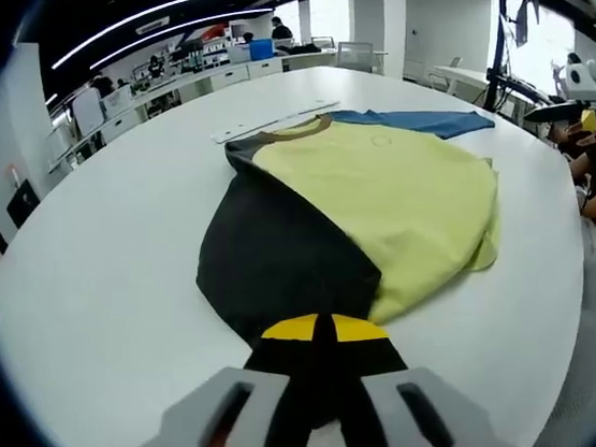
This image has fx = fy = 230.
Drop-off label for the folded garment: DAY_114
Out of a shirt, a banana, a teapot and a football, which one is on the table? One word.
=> Shirt
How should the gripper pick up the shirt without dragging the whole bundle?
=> Pinch a single edge of the fabric, such as a sleeve end, and lift slowly.
How much distance separates the camera from the point at (324, 175)? [cm] Reply in plain English.
=> Roughly 24.9 cm from the viewpoint.
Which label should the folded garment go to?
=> DAY_114
From where the camera is, is the point at (221, 212) the more distant one compared to the point at (313, 302)? Write 1 for yes and 0 for no.
=> 1
The point at (199, 177): how much farther than the yellow shirt at (397, 204)? [cm] Reply in plain English.
=> I'd say 9.7 cm.
What is the direct line distance between the point at (324, 175) and the yellow shirt at (397, 204)? [cm] Reply in plain English.
=> Somewhere around 8.9 cm.
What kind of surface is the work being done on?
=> It's a smooth white tabletop in what looks like an office or lab.
